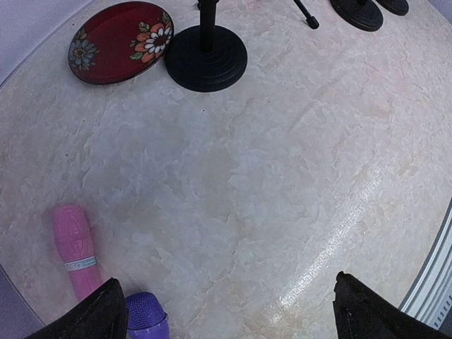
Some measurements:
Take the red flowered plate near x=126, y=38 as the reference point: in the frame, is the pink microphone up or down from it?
Down
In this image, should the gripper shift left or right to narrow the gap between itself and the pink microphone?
Left
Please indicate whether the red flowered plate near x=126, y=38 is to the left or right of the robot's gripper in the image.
Left
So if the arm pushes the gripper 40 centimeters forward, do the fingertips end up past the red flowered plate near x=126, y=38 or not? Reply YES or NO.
YES
